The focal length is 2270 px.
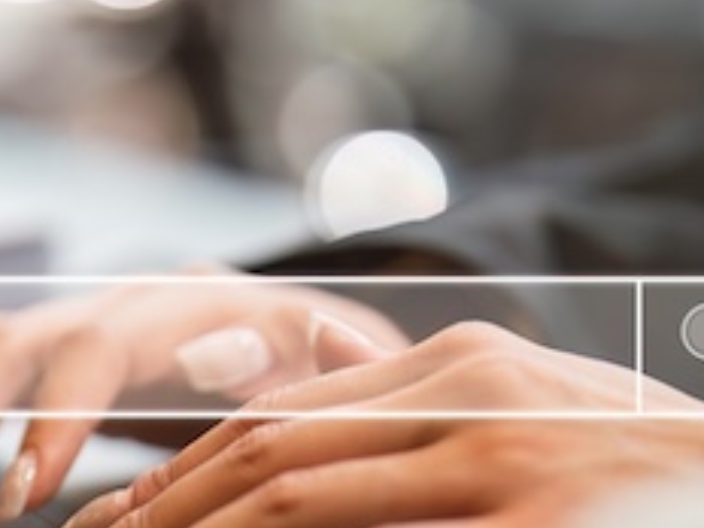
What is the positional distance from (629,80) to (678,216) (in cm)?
136

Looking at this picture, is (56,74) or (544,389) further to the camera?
(56,74)

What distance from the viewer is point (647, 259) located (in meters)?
0.80

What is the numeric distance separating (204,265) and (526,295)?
0.12 metres

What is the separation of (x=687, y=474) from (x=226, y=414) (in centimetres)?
10

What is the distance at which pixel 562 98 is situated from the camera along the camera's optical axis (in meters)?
2.25

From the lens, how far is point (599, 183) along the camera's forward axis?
89cm

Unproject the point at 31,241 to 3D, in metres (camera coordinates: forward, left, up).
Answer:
(0.82, 0.12, 0.01)

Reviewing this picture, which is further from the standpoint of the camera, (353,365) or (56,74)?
(56,74)

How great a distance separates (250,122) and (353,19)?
0.72ft

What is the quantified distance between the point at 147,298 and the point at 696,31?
170 centimetres

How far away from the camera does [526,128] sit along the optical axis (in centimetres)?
224

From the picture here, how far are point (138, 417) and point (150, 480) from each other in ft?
0.05

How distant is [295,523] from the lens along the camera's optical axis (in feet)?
1.51

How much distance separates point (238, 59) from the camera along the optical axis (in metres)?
2.32

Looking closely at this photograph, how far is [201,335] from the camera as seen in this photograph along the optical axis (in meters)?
0.50

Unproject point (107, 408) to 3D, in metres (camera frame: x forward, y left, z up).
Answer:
(0.49, 0.05, -0.03)

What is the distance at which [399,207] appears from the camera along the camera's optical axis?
1258 millimetres

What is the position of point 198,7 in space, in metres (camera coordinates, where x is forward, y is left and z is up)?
(2.33, 0.16, 0.26)

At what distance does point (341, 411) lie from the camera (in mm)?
474
